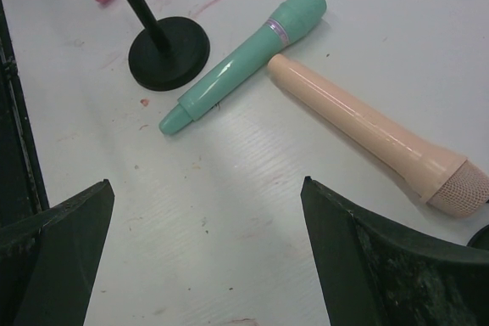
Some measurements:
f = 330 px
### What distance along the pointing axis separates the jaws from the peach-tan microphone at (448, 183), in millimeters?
61 millimeters along the approach axis.

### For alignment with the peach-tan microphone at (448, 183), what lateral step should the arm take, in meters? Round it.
Looks like 0.19 meters right.

